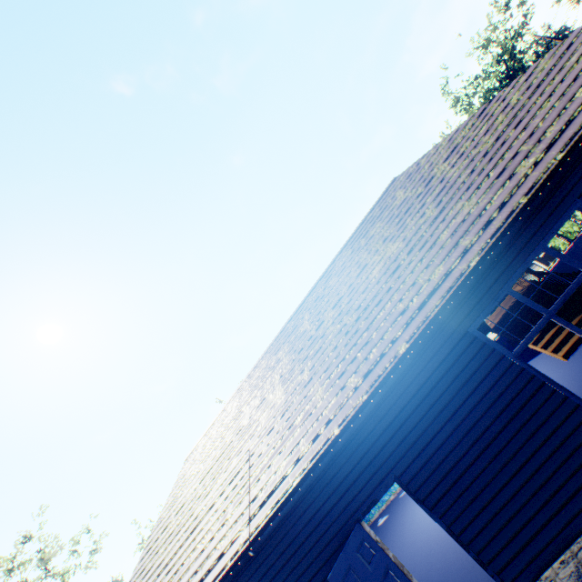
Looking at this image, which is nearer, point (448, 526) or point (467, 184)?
point (448, 526)

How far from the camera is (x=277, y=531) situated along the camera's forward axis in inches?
240

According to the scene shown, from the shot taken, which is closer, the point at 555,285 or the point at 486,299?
the point at 486,299

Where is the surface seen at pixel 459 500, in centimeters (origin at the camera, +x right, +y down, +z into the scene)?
(289, 359, 498)

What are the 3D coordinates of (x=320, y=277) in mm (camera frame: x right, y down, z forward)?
(1223, -546, 12039)

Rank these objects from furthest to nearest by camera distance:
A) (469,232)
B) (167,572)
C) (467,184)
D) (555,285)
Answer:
(555,285)
(167,572)
(467,184)
(469,232)

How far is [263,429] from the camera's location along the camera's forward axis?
27.8ft

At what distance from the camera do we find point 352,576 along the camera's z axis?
15.8 ft

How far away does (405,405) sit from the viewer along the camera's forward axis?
5555mm

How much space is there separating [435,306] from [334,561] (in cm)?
526

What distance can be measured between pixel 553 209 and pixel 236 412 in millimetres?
10850

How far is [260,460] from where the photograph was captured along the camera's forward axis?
757 cm

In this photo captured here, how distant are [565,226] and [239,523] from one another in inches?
927

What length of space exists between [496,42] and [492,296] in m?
49.4

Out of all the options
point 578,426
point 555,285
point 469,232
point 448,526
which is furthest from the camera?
point 555,285

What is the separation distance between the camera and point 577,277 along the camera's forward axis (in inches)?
191

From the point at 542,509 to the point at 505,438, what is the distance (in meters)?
1.05

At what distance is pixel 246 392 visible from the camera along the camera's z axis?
11492 mm

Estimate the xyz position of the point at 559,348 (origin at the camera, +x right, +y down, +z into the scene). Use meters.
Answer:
(8.29, 1.78, 8.98)

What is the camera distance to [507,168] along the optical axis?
19.8ft

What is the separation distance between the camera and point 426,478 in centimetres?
523

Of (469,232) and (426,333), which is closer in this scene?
(426,333)

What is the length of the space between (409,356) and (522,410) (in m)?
1.93
